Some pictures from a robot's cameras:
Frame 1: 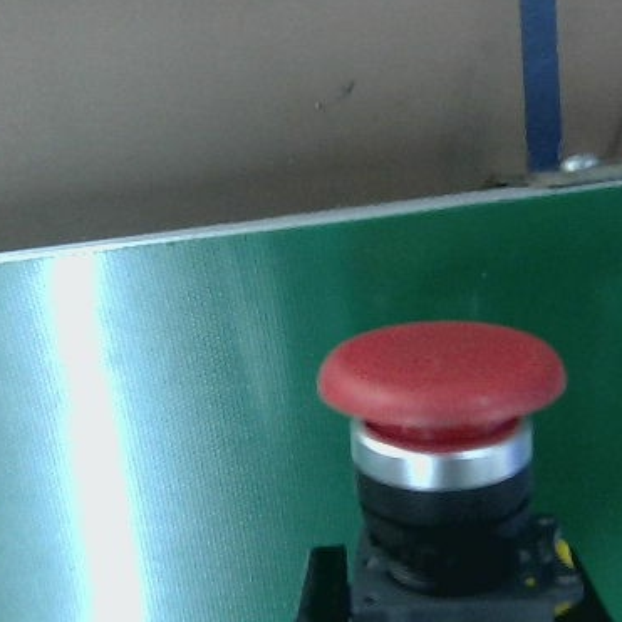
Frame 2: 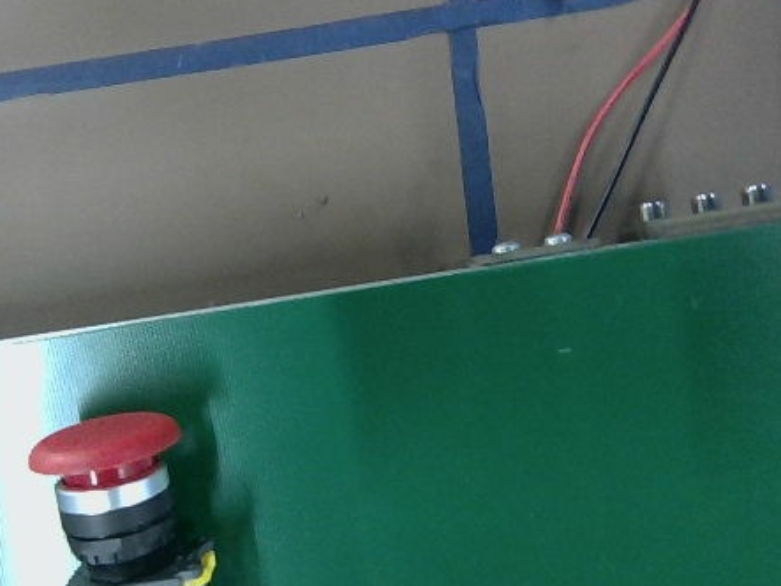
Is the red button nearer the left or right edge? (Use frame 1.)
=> right
